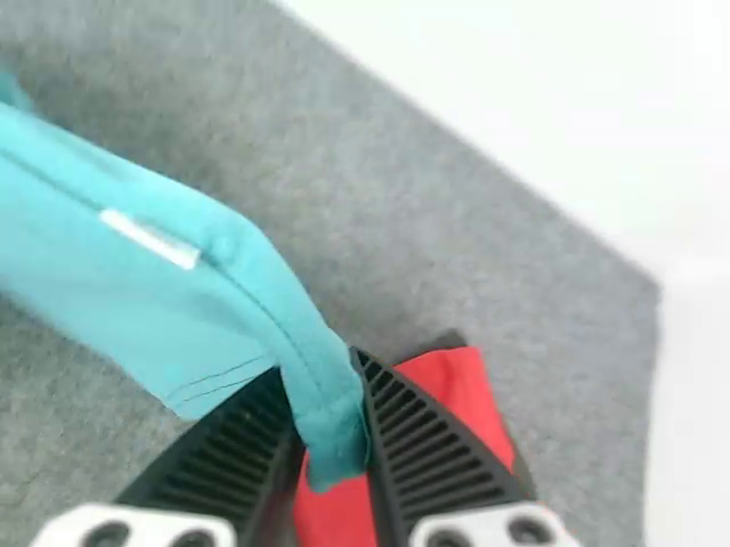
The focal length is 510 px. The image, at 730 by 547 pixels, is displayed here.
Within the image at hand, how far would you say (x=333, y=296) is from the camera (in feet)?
1.344

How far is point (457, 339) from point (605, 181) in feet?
0.767

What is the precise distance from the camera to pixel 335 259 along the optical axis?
1.378ft

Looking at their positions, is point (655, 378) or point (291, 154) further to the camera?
point (655, 378)

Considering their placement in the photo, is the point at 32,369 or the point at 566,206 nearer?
the point at 32,369

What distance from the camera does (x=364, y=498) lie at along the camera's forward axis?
0.348 meters

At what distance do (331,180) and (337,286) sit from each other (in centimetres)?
9.4

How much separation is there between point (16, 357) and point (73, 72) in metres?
0.198

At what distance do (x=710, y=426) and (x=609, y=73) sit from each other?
1.136 ft

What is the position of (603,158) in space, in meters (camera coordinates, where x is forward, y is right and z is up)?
(0.505, 0.222, 0.113)

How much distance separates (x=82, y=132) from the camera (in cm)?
35.1

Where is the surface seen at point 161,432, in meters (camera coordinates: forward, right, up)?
(0.326, -0.136, -0.100)

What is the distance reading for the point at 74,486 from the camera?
11.64 inches

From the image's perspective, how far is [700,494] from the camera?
0.475 meters

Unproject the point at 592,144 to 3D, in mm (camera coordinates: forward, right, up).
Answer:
(495, 206, 125)

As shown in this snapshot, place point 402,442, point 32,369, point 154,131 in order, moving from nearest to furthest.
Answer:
1. point 402,442
2. point 32,369
3. point 154,131

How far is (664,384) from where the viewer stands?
22.22 inches

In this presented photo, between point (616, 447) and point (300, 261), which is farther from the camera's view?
point (616, 447)

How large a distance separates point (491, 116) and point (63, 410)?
0.426 meters

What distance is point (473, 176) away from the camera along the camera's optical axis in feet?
1.723

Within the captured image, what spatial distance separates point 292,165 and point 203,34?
0.125 m

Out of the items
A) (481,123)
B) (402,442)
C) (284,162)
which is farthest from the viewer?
(481,123)

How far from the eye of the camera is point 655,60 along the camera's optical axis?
16.20 inches
